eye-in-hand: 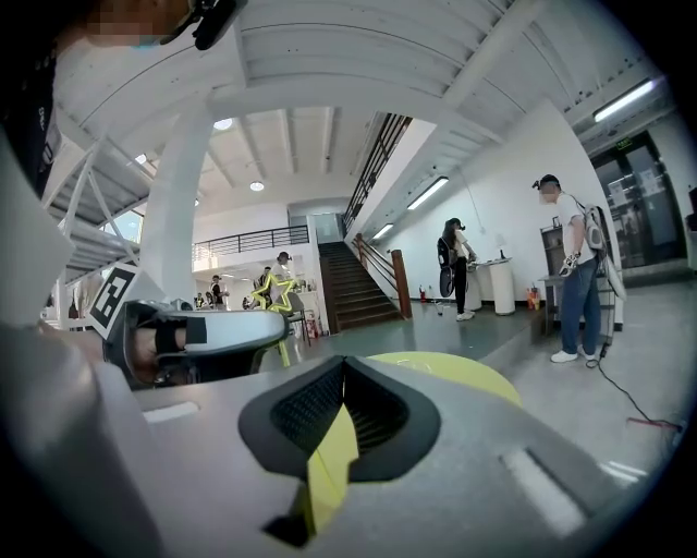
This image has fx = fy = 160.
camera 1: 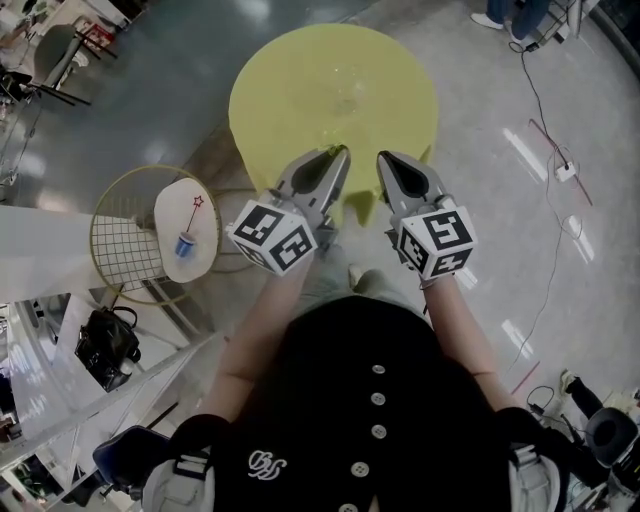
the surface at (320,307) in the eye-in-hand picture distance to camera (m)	2.5
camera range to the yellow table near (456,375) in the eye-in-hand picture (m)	0.4
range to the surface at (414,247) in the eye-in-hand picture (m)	4.1
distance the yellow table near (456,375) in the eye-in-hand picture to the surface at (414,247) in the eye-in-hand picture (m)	4.1
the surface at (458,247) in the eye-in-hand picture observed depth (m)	2.1
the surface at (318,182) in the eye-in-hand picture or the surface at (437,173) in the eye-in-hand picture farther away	surface at (318,182) in the eye-in-hand picture
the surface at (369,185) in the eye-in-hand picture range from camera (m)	3.7
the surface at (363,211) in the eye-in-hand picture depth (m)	4.0
